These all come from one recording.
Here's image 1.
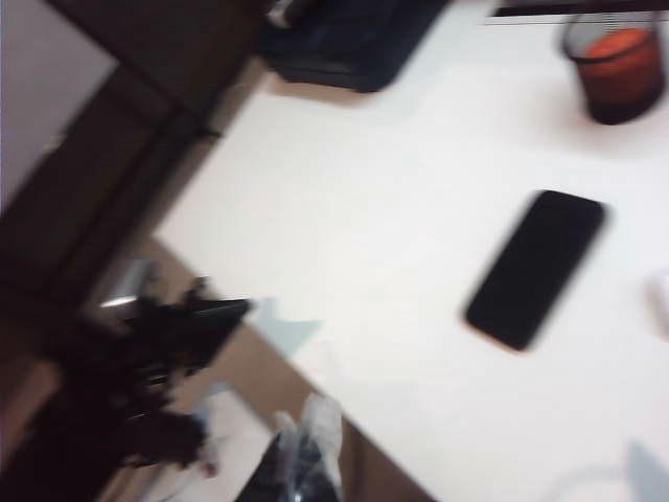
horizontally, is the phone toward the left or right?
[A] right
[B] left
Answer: A
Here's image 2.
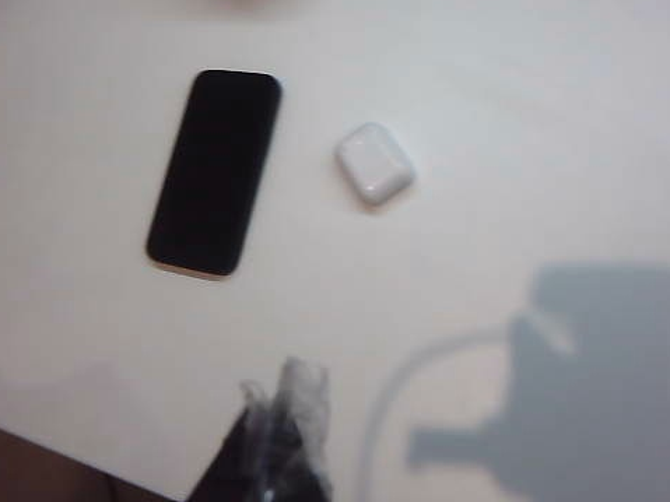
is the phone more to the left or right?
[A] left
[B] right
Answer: A
